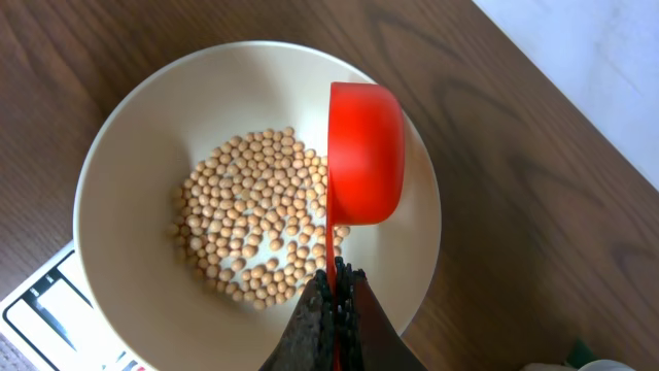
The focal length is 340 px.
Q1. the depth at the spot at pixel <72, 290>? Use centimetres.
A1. roughly 20.1cm

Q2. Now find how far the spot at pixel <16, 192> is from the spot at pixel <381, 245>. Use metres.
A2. roughly 0.242m

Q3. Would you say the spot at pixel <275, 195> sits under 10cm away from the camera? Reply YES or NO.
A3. NO

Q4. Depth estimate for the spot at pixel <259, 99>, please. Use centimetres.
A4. roughly 20.4cm

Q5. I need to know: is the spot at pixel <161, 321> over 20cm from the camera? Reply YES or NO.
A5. NO

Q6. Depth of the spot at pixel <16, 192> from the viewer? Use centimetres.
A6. roughly 22.0cm

